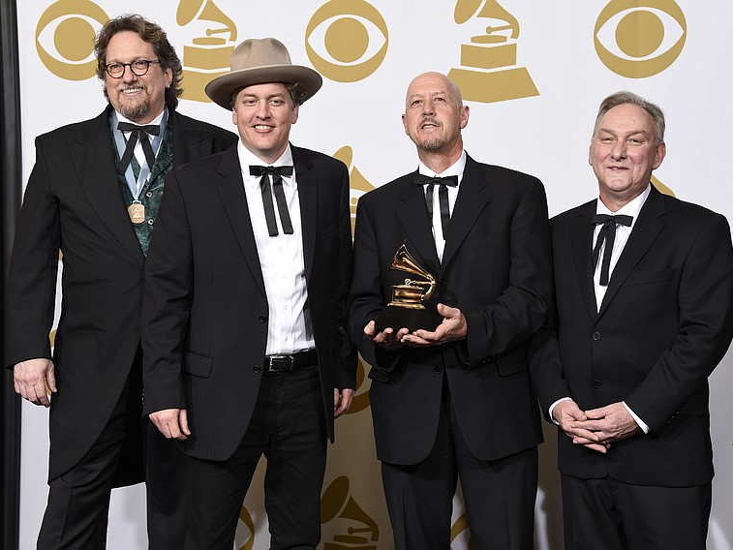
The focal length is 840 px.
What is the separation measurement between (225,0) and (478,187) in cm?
180

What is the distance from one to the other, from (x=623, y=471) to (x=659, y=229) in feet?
2.41

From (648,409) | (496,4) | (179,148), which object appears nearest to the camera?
(648,409)

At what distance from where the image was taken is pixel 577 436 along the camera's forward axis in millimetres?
2525

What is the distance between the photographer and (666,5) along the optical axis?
11.9 ft

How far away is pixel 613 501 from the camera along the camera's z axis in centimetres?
257

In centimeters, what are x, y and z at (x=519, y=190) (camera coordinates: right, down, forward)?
(49, -27, 268)

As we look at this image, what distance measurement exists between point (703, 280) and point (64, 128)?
214 cm

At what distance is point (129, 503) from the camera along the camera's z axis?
3.89 m

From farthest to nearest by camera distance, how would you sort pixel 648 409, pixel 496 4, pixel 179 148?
pixel 496 4, pixel 179 148, pixel 648 409

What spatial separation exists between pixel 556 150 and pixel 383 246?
4.39ft

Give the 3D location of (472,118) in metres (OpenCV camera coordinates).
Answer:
(0.47, -0.70, 3.75)

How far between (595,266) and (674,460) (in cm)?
62

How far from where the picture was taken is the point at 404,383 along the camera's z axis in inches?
104

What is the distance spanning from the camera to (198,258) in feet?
8.33

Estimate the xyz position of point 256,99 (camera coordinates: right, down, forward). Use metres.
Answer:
(-0.34, -0.55, 2.60)

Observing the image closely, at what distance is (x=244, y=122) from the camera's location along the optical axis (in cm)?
260

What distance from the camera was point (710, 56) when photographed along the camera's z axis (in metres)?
3.58

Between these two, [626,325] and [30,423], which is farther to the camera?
[30,423]

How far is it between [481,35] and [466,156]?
3.91 ft

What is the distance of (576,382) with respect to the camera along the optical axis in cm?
260

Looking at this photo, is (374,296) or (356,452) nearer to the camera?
(374,296)

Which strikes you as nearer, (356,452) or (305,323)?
(305,323)
